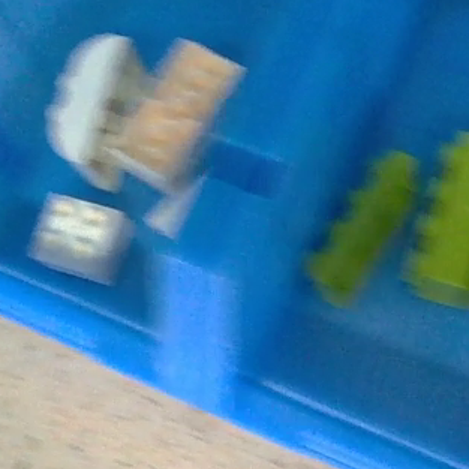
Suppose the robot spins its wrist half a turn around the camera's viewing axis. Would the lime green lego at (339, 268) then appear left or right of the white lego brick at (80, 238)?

left

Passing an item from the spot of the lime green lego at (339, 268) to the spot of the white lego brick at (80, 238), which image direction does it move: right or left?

left

